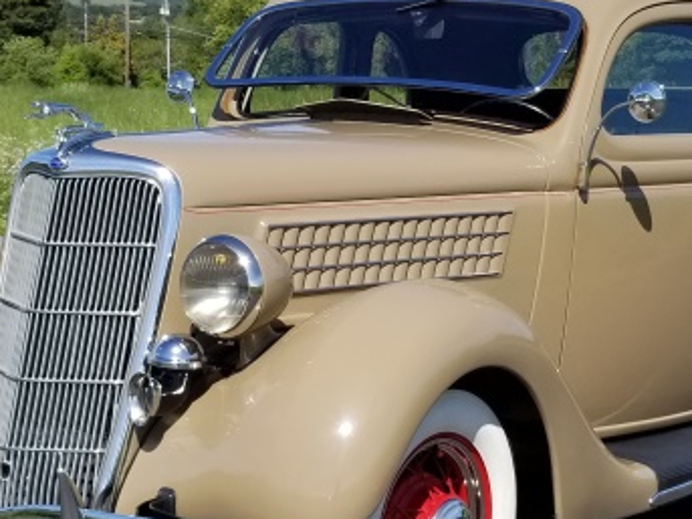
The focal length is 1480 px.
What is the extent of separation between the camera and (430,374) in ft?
11.7

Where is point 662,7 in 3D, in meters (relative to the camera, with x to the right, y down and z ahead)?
(1.09, -0.87, 5.13)

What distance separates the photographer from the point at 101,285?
3.81m

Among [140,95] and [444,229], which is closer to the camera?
[444,229]

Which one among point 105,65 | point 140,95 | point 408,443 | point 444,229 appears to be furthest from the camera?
point 105,65

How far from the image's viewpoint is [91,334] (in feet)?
12.5

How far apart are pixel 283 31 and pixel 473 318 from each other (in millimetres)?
2016

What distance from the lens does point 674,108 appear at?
5.20 meters

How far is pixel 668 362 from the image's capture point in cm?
499

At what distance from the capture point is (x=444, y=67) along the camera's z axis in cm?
496

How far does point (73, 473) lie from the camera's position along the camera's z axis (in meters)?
3.80

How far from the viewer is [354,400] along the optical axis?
345 cm

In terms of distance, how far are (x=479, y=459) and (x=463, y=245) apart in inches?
27.3

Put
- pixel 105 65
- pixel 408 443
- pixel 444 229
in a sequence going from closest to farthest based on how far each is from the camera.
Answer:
pixel 408 443 < pixel 444 229 < pixel 105 65

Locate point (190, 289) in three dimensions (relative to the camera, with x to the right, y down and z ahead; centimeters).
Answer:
(-38, 7, 362)

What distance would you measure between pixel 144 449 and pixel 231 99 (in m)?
2.26

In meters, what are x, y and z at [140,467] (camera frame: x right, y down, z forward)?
(-0.51, 0.51, 3.65)

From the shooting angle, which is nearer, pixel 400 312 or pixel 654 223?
pixel 400 312

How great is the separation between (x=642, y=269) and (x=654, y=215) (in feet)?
0.61

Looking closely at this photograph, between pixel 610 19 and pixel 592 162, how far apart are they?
21.9 inches

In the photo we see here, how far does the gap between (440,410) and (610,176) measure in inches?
51.2

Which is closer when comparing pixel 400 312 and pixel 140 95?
pixel 400 312

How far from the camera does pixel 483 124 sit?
475 cm
